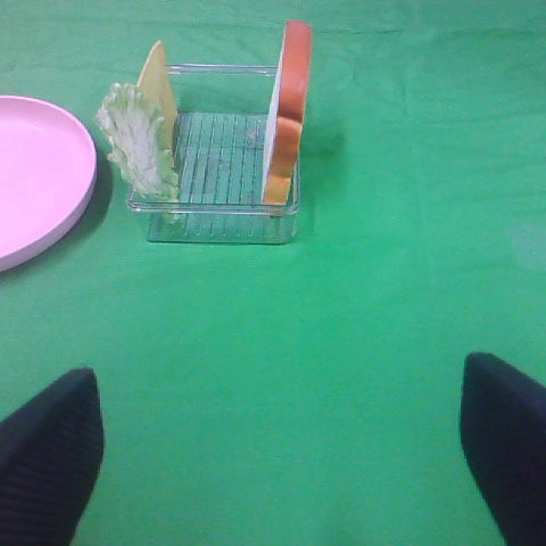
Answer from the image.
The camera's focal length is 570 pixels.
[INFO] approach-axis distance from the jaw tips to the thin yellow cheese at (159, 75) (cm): 43.7
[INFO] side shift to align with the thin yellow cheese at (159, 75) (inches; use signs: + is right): -3.6
